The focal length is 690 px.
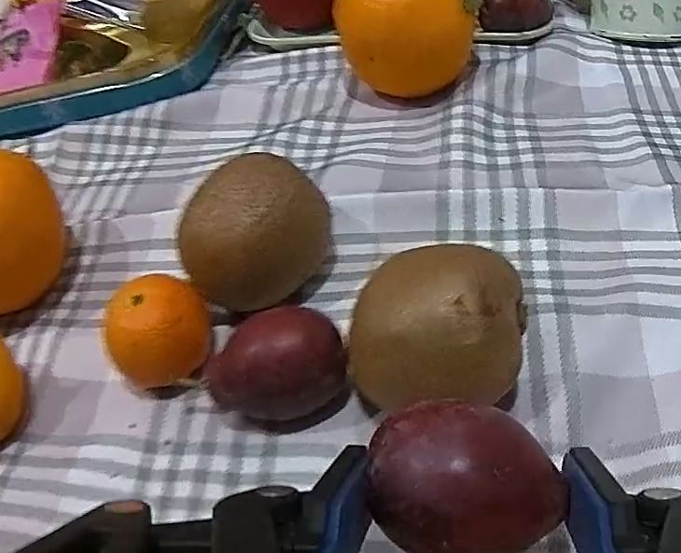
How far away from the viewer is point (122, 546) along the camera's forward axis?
0.269ft

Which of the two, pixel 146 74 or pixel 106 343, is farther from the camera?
pixel 146 74

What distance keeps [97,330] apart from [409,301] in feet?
0.453

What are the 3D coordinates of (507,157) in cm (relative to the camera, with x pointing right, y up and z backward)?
(7.5, 5.5, -30.5)

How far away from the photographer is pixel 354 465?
0.126 meters

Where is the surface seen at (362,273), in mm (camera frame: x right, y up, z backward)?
(8, 1, -265)

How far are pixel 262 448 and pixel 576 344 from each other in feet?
0.362

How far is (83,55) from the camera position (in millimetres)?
393

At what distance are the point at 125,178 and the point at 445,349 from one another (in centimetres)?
21.5

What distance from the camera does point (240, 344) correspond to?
0.213 metres

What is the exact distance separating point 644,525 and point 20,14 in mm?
459

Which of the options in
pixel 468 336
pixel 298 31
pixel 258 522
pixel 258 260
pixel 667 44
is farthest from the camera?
pixel 298 31

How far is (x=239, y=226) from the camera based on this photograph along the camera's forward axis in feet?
0.784

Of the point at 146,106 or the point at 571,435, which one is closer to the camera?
the point at 571,435

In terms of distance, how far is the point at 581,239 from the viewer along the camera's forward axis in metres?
0.258

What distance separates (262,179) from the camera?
0.246 m

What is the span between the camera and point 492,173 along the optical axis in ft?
0.979

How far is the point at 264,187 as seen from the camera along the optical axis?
24.4 centimetres

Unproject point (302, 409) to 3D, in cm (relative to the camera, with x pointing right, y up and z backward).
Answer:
(-1.2, -4.2, -21.6)

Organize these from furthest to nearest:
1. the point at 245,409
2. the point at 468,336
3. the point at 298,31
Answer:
the point at 298,31 → the point at 245,409 → the point at 468,336

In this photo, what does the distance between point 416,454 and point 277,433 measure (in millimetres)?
107

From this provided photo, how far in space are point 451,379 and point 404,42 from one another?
0.191 metres

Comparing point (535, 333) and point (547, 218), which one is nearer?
point (535, 333)
